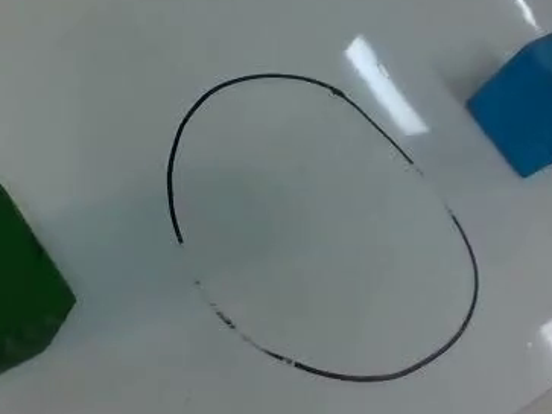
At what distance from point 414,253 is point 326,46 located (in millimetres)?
122

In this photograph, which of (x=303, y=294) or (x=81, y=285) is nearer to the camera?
(x=81, y=285)

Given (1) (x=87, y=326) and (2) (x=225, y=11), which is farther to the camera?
(2) (x=225, y=11)

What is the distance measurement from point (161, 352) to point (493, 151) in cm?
22.5

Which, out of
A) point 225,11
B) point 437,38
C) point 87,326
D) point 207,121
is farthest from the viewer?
point 437,38

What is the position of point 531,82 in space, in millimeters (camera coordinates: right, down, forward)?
(124, -60, 473)

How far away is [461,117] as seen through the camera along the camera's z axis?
503 millimetres

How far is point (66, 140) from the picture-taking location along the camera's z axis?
39.3 centimetres

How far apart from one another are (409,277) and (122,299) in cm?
13.8

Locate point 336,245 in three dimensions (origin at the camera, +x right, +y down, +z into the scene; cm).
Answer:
(2.7, 1.8, 42.4)

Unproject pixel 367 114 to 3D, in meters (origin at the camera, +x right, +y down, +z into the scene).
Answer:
(0.045, -0.046, 0.476)

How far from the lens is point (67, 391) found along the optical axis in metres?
0.337

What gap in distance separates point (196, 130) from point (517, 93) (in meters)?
0.166

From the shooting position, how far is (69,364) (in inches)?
13.49

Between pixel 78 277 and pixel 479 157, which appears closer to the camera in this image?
pixel 78 277

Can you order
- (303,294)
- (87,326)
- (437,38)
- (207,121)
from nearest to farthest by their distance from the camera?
(87,326)
(303,294)
(207,121)
(437,38)

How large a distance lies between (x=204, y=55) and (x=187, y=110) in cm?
3.7

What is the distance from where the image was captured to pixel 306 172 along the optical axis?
0.439 m

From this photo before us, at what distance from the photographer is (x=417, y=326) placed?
0.419 metres

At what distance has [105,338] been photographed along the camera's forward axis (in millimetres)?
354

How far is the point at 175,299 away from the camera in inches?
14.78

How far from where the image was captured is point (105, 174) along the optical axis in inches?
15.47

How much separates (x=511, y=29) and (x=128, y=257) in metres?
0.295
